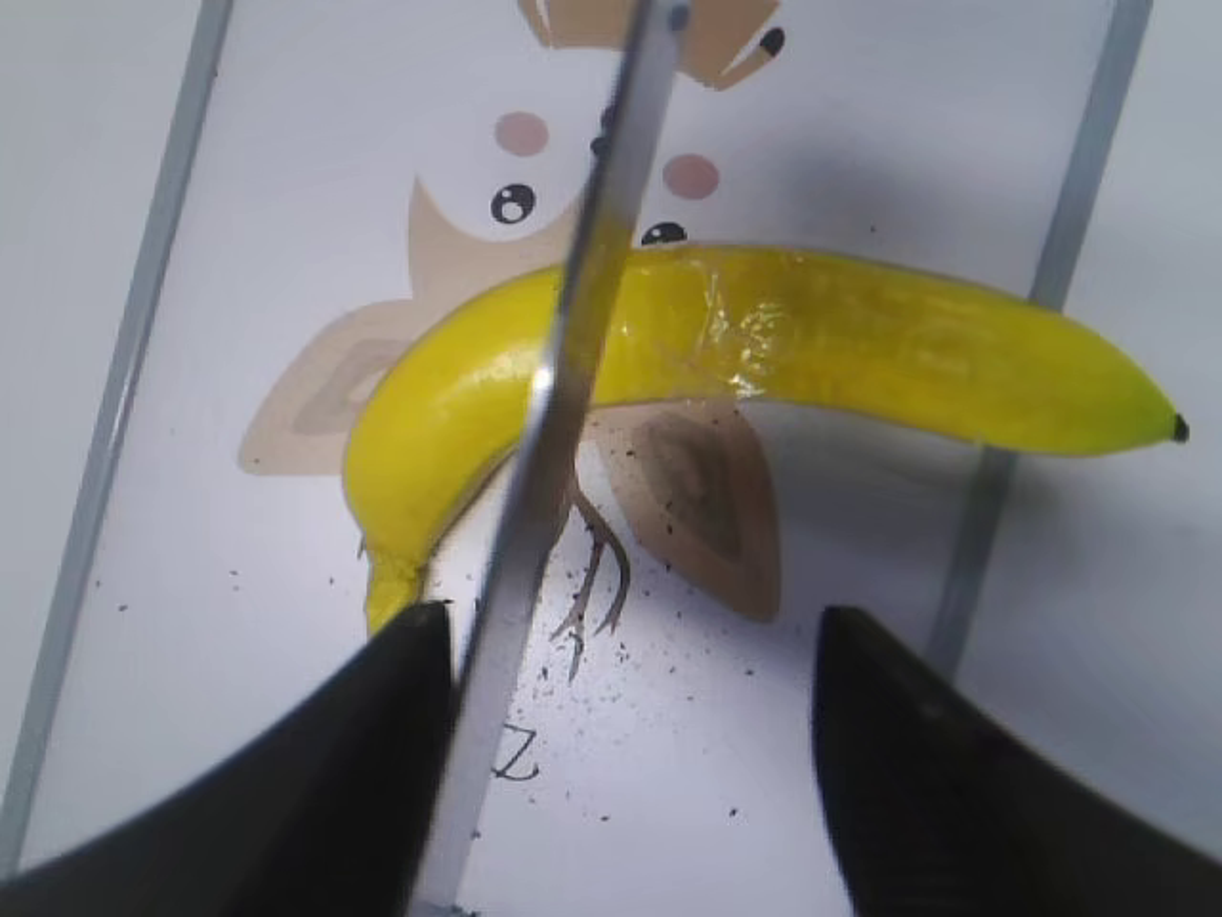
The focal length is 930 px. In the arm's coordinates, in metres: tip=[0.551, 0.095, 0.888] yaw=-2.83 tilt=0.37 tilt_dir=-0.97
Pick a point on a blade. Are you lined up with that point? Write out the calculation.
Blade: at (566, 371)
Where the gripper would land: (677, 563)
Offset right in the image ≈ -0.023 m
Offset up in the image ≈ 0.044 m
Image right, in the arm's axes = (cos(yaw), sin(yaw)) = (cos(-2.83), sin(-2.83)) = (-0.952, -0.307)
Image up, in the arm's axes = (-sin(yaw), cos(yaw)) = (0.307, -0.952)
Move = offset right * image right + offset up * image up = -0.023 * (-0.952, -0.307) + 0.044 * (0.307, -0.952) = (0.035, -0.035) m
New position = tip + move = (0.551, 0.095) + (0.035, -0.035) = (0.586, 0.060) m
Distance to move = sqrt(0.035^2 + (-0.035)^2) = 0.049 m
Lined up (within 0.02 m)? 0.049 >= 0.02, so no
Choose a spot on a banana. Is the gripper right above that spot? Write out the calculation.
Banana: at (961, 362)
Where the gripper would land: (677, 563)
Offset right in the image ≈ 0.059 m
Offset up in the image ≈ 0.046 m
Image right, in the arm's axes = (cos(yaw), sin(yaw)) = (cos(-2.83), sin(-2.83)) = (-0.952, -0.307)
Image up, in the arm's axes = (-sin(yaw), cos(yaw)) = (0.307, -0.952)
Move = offset right * image right + offset up * image up = 0.059 * (-0.952, -0.307) + 0.046 * (0.307, -0.952) = (-0.042, -0.062) m
New position = tip + move = (0.551, 0.095) + (-0.042, -0.062) = (0.509, 0.033) m
Distance to move = sqrt((-0.042)^2 + (-0.062)^2) = 0.075 m
Lined up (within 0.02 m)? 0.075 >= 0.02, so no
